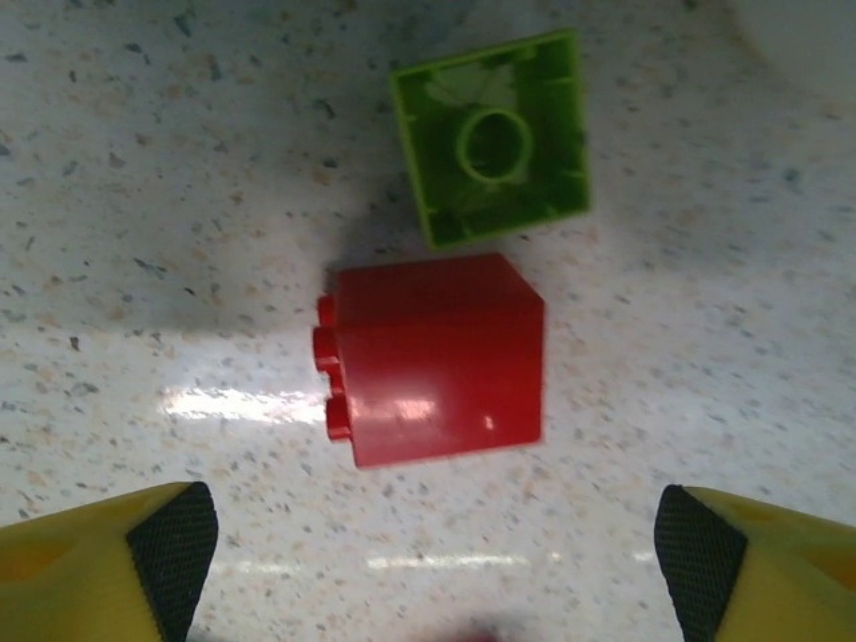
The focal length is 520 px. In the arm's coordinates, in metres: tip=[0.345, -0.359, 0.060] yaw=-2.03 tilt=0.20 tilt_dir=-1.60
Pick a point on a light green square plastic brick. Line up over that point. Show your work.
Light green square plastic brick: at (492, 137)
Going straight down, the gripper lands at: (424, 469)
Gap right in the picture ≈ 0.017 m
Gap up in the picture ≈ 0.061 m
Picture right, in the arm's axes = (cos(yaw), sin(yaw)) = (cos(-2.03), sin(-2.03)) = (-0.443, -0.896)
Picture up, in the arm's axes = (-sin(yaw), cos(yaw)) = (0.896, -0.443)
Move = gap right × picture right + gap up × picture up = 0.017 × (-0.443, -0.896) + 0.061 × (0.896, -0.443) = (0.047, -0.042) m
Target = tip + move = (0.345, -0.359) + (0.047, -0.042) = (0.392, -0.401) m
Length of the move = √(0.047² + (-0.042)²) = 0.063 m
Lined up already (within 0.02 m)? 0.063 ≥ 0.02, so no
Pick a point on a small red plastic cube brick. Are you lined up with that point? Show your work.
Small red plastic cube brick: at (435, 359)
Going straight down, the gripper lands at: (424, 469)
Gap right in the picture ≈ 0.002 m
Gap up in the picture ≈ 0.025 m
Picture right, in the arm's axes = (cos(yaw), sin(yaw)) = (cos(-2.03), sin(-2.03)) = (-0.443, -0.896)
Picture up, in the arm's axes = (-sin(yaw), cos(yaw)) = (0.896, -0.443)
Move = gap right × picture right + gap up × picture up = 0.002 × (-0.443, -0.896) + 0.025 × (0.896, -0.443) = (0.022, -0.013) m
Target = tip + move = (0.345, -0.359) + (0.022, -0.013) = (0.367, -0.372) m
Length of the move = √(0.022² + (-0.013)²) = 0.026 m
Lined up (within 0.02 m)? 0.026 ≥ 0.02, so no
